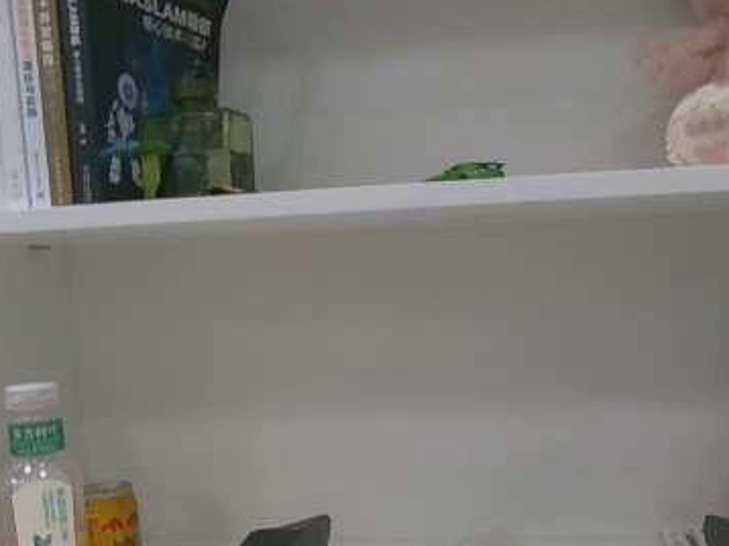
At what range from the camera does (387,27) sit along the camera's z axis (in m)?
0.838

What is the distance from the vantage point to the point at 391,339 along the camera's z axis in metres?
0.840

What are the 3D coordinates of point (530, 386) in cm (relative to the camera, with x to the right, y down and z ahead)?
(17.0, 11.6, 80.2)

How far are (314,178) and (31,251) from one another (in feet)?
0.981

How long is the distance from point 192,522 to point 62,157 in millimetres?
419

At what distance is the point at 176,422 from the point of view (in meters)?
0.905

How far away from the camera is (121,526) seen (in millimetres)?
769

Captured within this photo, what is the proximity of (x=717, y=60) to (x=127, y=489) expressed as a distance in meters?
0.665

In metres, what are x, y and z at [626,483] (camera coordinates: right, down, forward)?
(0.266, 0.215, 0.777)

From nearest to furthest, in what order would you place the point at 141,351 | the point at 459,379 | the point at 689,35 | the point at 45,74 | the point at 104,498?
the point at 689,35 → the point at 45,74 → the point at 104,498 → the point at 459,379 → the point at 141,351

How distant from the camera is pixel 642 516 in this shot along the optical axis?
2.536ft

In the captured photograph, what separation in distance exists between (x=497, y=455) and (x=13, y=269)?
519 mm

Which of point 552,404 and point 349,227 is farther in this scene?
point 552,404

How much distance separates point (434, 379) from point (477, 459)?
9.4 cm

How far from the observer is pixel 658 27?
2.515ft

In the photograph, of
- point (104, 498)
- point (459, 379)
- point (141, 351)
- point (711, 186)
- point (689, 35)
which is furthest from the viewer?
point (141, 351)

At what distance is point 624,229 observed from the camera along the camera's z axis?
0.777 m

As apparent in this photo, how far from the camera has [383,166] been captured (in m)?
0.840

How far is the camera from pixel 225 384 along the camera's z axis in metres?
0.890

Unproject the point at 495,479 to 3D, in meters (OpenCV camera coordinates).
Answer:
(0.137, 0.216, 0.812)

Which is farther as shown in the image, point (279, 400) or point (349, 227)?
point (279, 400)

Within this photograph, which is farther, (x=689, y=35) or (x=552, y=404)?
(x=552, y=404)

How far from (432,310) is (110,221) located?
1.068 feet
